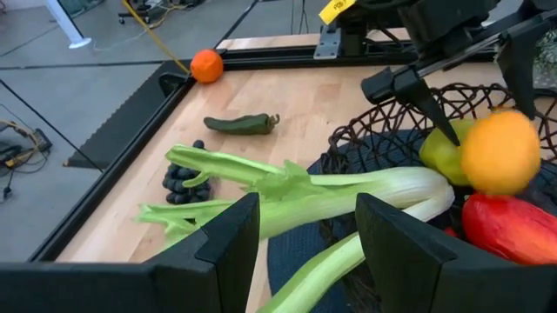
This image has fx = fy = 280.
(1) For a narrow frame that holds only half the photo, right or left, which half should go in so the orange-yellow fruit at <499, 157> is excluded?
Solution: Left.
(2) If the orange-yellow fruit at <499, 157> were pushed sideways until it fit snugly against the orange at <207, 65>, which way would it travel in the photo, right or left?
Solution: Left.
